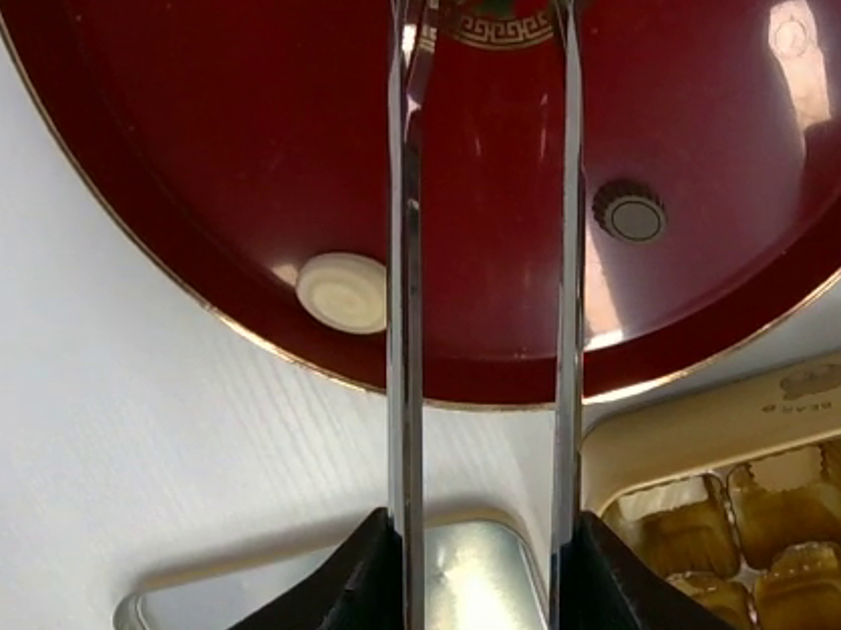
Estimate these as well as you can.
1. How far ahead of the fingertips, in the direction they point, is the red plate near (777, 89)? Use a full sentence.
In the gripper's forward direction, the gap from the tips to the red plate near (777, 89) measures 164 millimetres.
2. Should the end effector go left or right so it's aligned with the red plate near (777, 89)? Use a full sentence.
Horizontally, the red plate near (777, 89) is offset from the gripper to the right.
